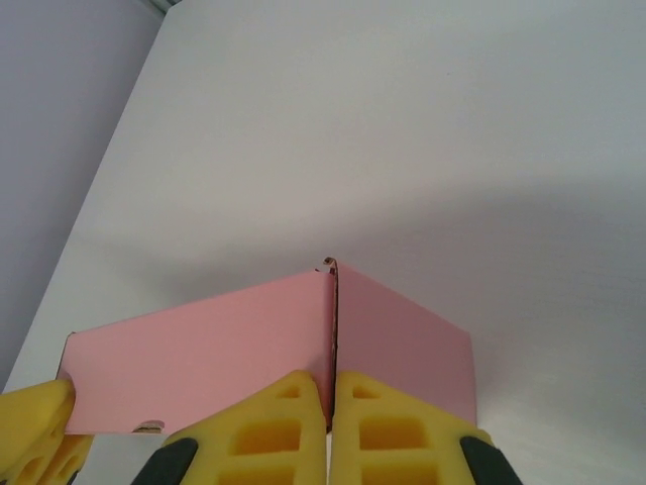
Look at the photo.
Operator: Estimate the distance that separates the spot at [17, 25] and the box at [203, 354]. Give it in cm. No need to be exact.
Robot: 60 cm
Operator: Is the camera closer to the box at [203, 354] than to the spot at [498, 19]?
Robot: yes
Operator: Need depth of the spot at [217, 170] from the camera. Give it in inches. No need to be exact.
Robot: 13 in
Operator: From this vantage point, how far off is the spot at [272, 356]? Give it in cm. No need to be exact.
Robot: 10 cm
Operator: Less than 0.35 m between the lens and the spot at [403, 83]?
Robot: yes
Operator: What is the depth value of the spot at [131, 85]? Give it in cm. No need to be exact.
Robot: 60 cm
